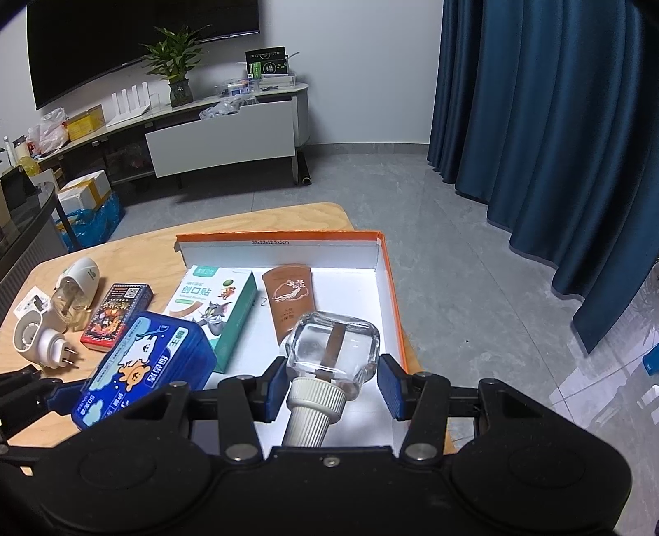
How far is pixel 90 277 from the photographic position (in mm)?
293

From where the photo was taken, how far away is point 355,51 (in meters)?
1.17

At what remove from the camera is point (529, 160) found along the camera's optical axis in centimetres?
84.3

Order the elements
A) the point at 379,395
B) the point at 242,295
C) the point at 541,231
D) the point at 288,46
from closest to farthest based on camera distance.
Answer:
the point at 379,395, the point at 242,295, the point at 541,231, the point at 288,46

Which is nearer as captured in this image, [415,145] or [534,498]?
[534,498]

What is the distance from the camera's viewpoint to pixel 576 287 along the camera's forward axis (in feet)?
2.49

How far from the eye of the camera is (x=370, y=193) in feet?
4.15

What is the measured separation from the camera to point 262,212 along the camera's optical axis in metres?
0.43

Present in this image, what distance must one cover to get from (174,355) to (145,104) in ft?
5.34

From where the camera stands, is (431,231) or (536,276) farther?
(431,231)

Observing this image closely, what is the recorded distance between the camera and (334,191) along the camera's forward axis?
128.1cm

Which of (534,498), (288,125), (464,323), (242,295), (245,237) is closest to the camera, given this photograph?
(534,498)

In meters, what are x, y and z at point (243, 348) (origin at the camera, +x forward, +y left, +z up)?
(0.258, 0.076, -0.050)

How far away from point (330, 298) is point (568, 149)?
0.90 metres

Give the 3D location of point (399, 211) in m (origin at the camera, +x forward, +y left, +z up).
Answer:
(1.164, -0.272, 0.310)

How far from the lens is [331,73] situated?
125.0cm

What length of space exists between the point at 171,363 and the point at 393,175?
1444 mm

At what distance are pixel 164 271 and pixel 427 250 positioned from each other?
839mm

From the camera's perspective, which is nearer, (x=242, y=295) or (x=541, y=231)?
(x=242, y=295)

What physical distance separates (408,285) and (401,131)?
1088mm

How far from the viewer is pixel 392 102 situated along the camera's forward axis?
1.38 metres

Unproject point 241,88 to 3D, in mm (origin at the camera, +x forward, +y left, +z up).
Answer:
(1038, 371, 839)

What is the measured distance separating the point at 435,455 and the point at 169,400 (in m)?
0.07
